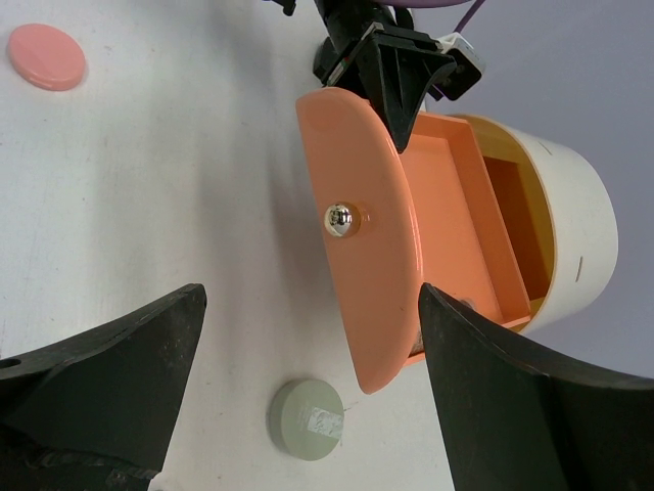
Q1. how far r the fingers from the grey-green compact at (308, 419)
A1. Around 283 mm

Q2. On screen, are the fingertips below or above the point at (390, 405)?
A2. Above

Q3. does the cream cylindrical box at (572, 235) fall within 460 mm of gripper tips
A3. Yes

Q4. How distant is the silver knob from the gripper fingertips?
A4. Around 109 mm

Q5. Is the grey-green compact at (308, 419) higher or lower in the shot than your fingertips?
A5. Lower

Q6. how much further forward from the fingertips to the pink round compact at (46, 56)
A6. Around 266 mm

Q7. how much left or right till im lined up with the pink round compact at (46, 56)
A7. Left by 240 mm

